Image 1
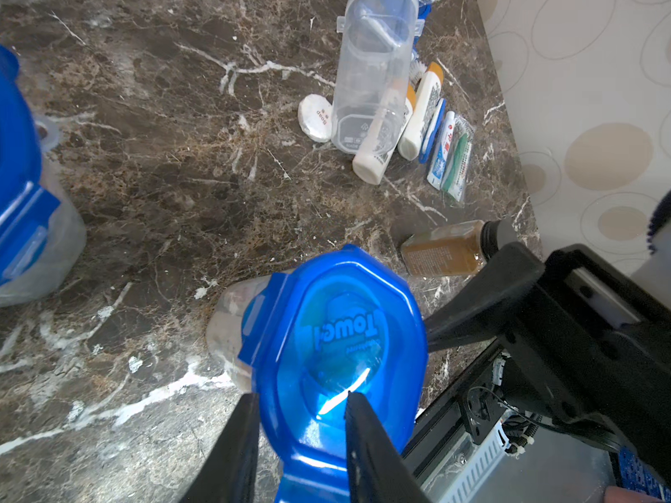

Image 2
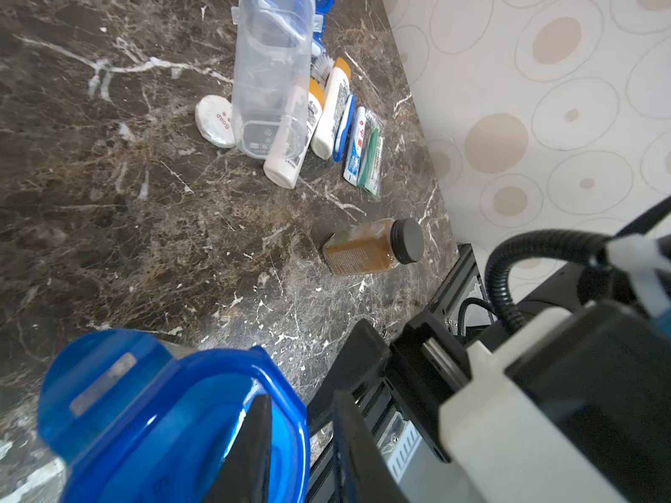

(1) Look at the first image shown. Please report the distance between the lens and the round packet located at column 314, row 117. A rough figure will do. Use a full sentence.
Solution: Looking through the camera, the round packet located at column 314, row 117 is about 29cm away.
